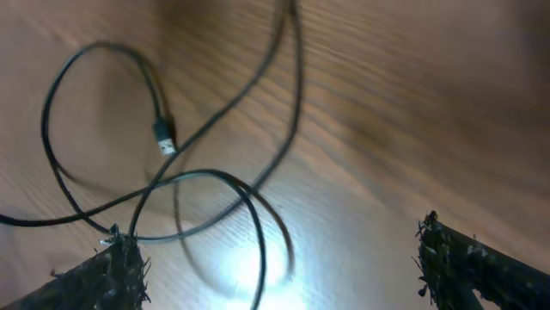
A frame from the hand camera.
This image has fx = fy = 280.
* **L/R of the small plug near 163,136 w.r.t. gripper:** Left.
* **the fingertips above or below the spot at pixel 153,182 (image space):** Below.
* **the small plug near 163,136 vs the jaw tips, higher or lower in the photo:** Higher.
